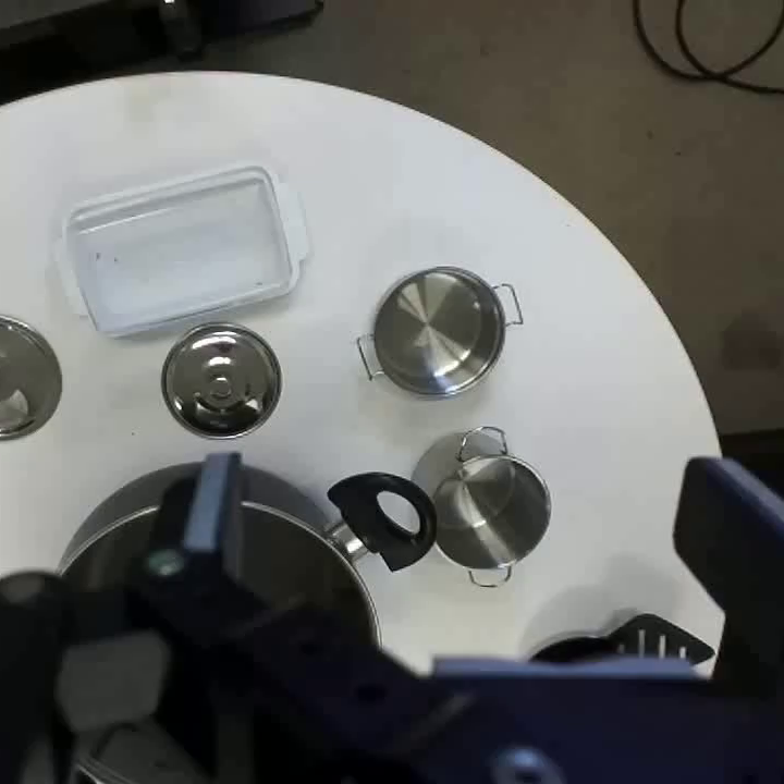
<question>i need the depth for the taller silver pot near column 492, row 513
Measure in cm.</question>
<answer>62.0 centimeters.</answer>
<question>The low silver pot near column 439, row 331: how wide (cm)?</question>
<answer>9.7 centimeters.</answer>
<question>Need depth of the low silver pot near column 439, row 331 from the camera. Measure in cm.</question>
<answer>60.1 centimeters.</answer>
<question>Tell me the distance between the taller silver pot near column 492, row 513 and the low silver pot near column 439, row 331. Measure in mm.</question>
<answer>148 millimeters.</answer>
